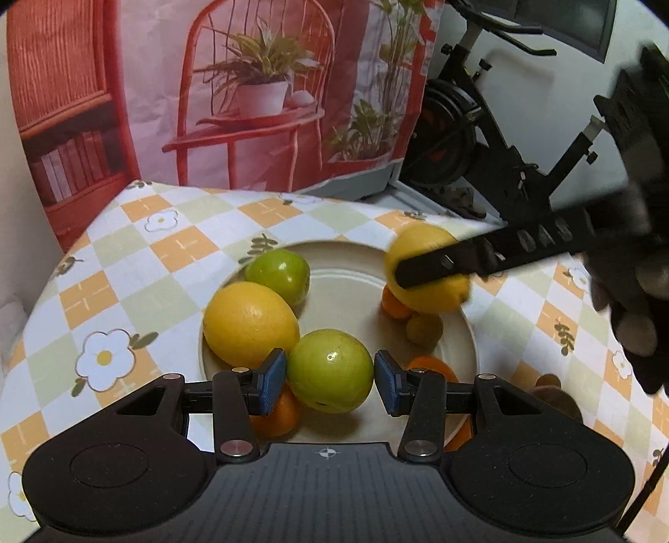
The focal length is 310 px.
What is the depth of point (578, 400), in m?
0.211
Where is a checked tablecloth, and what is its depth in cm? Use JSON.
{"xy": [168, 251], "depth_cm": 28.3}
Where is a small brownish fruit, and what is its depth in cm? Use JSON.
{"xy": [425, 328], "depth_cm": 22.4}
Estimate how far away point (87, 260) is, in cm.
25.8
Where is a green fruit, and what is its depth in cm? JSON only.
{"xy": [330, 369], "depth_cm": 13.7}
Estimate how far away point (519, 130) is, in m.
1.105
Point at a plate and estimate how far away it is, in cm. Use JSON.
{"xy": [348, 292], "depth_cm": 26.4}
